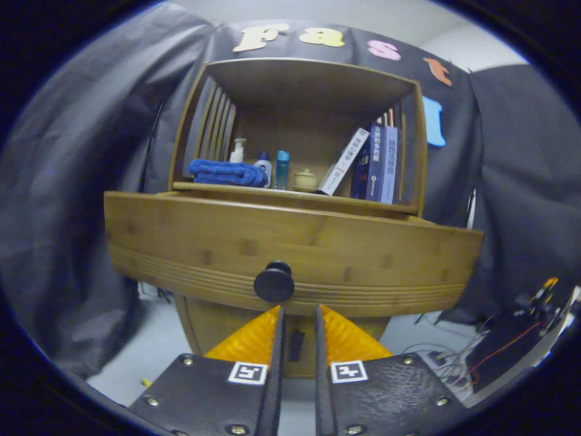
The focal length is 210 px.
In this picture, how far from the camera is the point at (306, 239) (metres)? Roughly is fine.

0.21

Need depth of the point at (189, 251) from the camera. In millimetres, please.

223

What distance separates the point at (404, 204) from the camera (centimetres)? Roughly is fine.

46

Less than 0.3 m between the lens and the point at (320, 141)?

no

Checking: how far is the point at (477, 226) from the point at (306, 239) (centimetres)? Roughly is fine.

117

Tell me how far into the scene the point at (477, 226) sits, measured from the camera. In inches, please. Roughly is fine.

32

